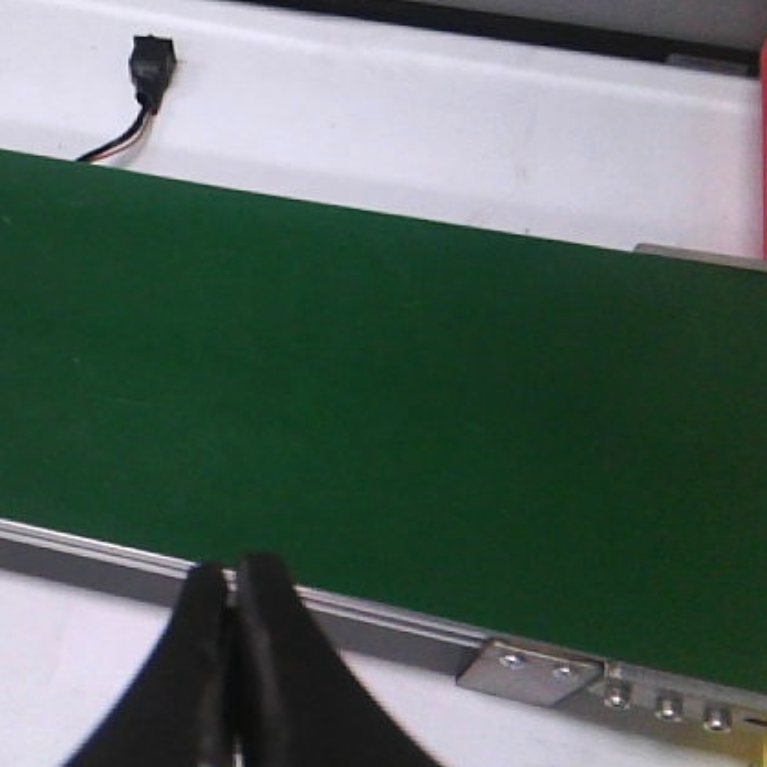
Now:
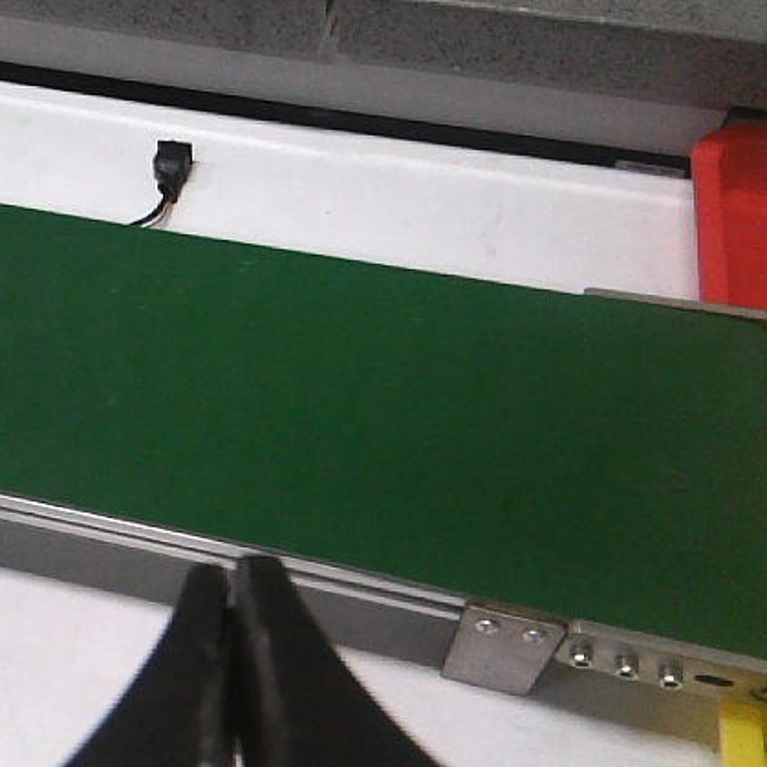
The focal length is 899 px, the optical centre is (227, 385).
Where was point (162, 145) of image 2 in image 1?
[138, 42]
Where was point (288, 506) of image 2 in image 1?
[287, 523]
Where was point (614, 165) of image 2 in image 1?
[667, 60]
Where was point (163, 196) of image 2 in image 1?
[142, 107]
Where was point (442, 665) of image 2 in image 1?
[456, 676]
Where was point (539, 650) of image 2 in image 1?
[568, 682]
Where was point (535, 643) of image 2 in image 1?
[565, 678]
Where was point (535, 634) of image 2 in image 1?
[566, 671]
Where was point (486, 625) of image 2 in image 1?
[511, 660]
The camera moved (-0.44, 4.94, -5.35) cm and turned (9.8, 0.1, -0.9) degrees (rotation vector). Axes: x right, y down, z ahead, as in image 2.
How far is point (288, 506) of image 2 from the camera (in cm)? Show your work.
In image 1: (287, 523)
Lens distortion: small
Corrected for the turn = (287, 523) rotated by (-9.8, -0.1, 0.9) degrees = (284, 687)
Parallax in y = 687 - 506 = 181 px
Pixels from centre = 687 - 385 = 302 px
Depth = (focal length * move down - pixels from centre * move ahead) / parallax = (899 * 4.94 - 302 * (-5.35)) / 181 = (4441.06 - (-1615.7)) / 181 = 6056.76 / 181 = 33.5 cm
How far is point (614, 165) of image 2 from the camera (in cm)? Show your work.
In image 1: (667, 60)
Lens distortion: small
Corrected for the turn = (667, 60) rotated by (-9.8, -0.1, 0.9) degrees = (649, 232)
Parallax in y = 232 - 165 = 67 px
Pixels from centre = 232 - 385 = -153 px
Depth = (focal length * move down - pixels from centre * move ahead) / parallax = (899 * 4.94 - (-153) * (-5.35)) / 67 = (4441.06 - 818.55) / 67 = 3622.51 / 67 = 54.1 cm
